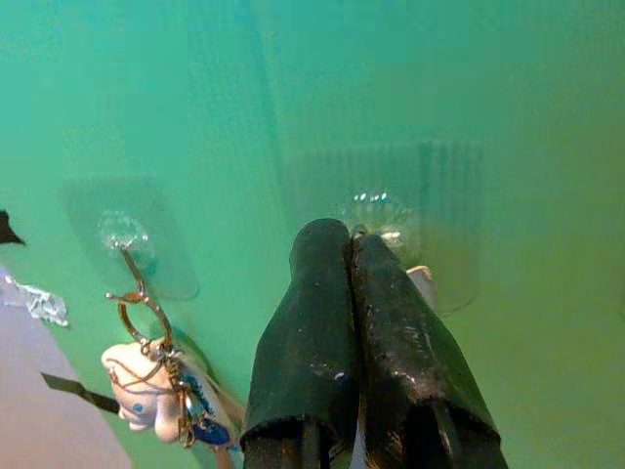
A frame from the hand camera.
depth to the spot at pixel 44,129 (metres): 0.143
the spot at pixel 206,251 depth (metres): 0.147
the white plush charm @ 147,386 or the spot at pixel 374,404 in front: spot at pixel 374,404
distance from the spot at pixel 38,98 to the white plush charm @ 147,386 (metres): 0.121
